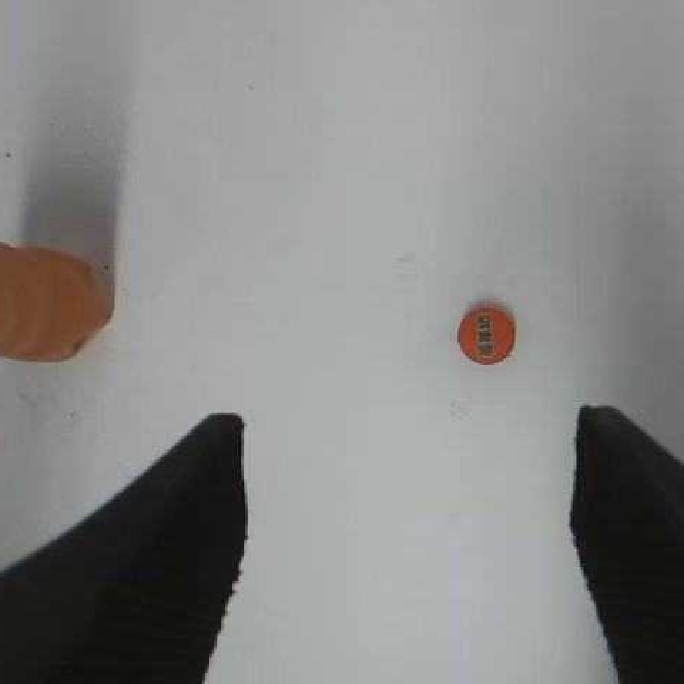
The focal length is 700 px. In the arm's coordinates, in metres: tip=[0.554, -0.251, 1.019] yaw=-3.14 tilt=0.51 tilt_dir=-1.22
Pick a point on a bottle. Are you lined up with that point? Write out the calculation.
Bottle: at (33, 302)
Going straight down, the gripper lands at: (489, 390)
Error right in the picture ≈ -0.223 m
Error up in the picture ≈ 0.044 m
Picture right, in the arm's axes = (cos(yaw), sin(yaw)) = (cos(-3.14), sin(-3.14)) = (-1.000, -0.002)
Picture up, in the arm's axes = (-sin(yaw), cos(yaw)) = (0.002, -1.000)
Move = error right × picture right + error up × picture up = -0.223 × (-1.000, -0.002) + 0.044 × (0.002, -1.000) = (0.223, -0.044) m
Goal = tip + move = (0.554, -0.251) + (0.223, -0.044) = (0.777, -0.295) m
Distance to move = √(0.223² + (-0.044)²) = 0.227 m
Lined up (within 0.02 m)? 0.227 ≥ 0.02, so no
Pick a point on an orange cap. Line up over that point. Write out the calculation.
Orange cap: at (489, 328)
Going straight down, the gripper lands at: (489, 390)
Error right in the picture ≈ 0.000 m
Error up in the picture ≈ 0.031 m
Picture right, in the arm's axes = (cos(yaw), sin(yaw)) = (cos(-3.14), sin(-3.14)) = (-1.000, -0.002)
Picture up, in the arm's axes = (-sin(yaw), cos(yaw)) = (0.002, -1.000)
Move = error right × picture right + error up × picture up = 0.000 × (-1.000, -0.002) + 0.031 × (0.002, -1.000) = (0.000, -0.031) m
Goal = tip + move = (0.554, -0.251) + (0.000, -0.031) = (0.554, -0.282) m
Distance to move = √(0.000² + (-0.031)²) = 0.031 m
Lined up before the move (within 0.02 m)? 0.031 ≥ 0.02, so no
